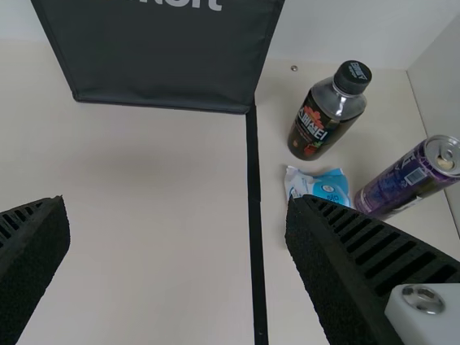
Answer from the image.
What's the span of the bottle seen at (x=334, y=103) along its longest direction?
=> About 161 mm.
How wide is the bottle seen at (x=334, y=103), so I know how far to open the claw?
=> Around 72 mm, I'd say.
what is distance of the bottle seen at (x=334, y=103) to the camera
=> I'd estimate 401 mm.
